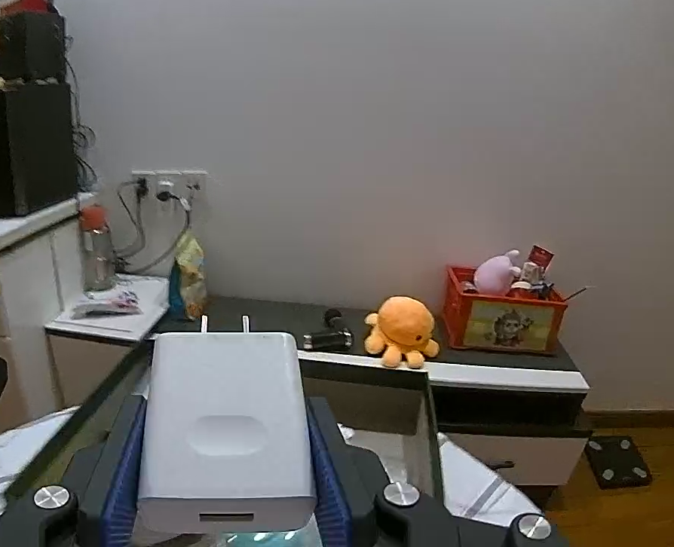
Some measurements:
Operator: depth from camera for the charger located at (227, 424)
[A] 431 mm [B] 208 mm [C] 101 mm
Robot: [C]
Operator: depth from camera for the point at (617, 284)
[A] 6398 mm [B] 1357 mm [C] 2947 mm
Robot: [B]
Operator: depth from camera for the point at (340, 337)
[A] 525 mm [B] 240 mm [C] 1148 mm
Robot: [C]
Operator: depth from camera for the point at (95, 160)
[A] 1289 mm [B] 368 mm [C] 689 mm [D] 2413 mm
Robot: [A]
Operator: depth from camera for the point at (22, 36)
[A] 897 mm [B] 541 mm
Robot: [A]
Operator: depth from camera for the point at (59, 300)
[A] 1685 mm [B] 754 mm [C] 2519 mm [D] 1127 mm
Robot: [D]
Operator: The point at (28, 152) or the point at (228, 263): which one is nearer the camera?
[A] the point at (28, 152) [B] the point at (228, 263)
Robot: [A]
